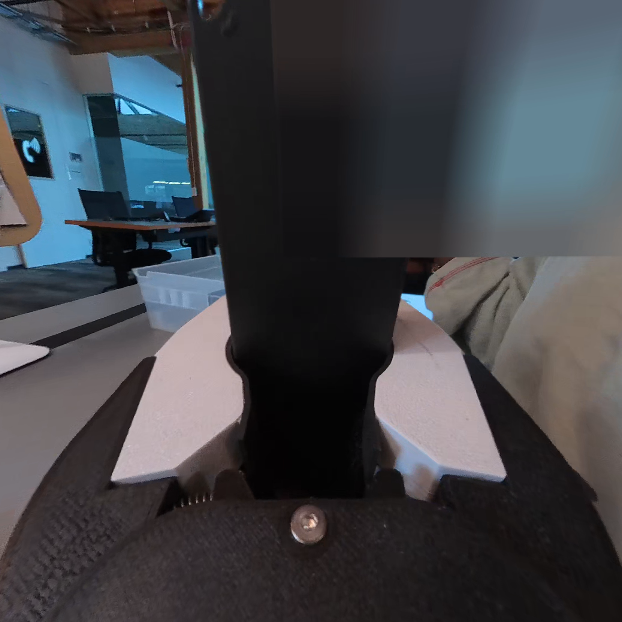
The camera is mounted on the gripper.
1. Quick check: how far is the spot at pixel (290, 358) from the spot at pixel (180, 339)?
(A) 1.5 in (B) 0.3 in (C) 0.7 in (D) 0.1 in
A
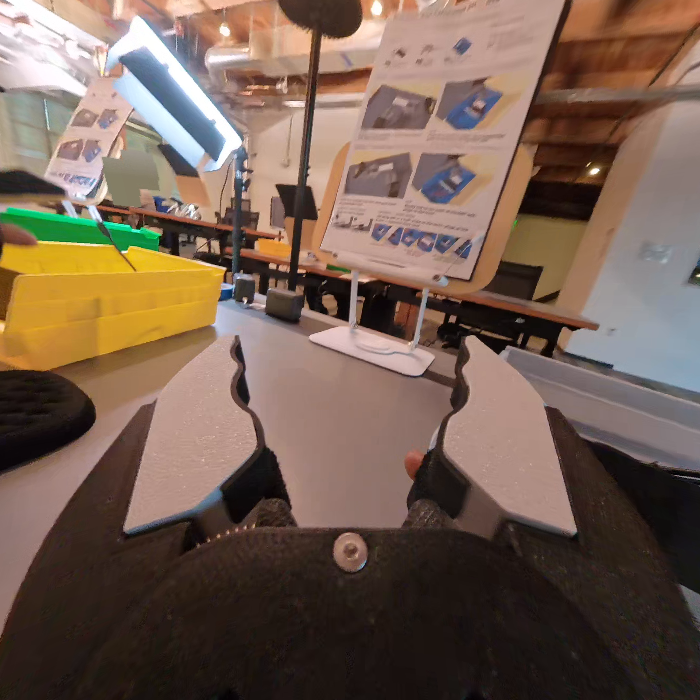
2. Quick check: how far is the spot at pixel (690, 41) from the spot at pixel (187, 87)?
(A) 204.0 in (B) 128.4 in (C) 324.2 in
A
